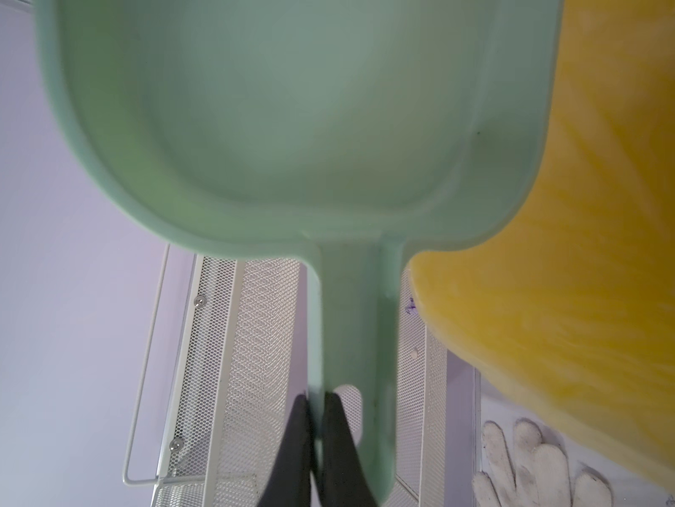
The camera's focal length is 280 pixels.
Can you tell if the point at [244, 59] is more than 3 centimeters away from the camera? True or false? True.
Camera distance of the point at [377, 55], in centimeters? 9.1 centimeters.
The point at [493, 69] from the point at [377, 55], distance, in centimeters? 4.9 centimeters.
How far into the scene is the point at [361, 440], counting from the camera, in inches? 3.6 inches.
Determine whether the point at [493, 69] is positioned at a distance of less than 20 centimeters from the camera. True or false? True.
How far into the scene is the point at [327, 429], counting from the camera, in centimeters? 7.5 centimeters.
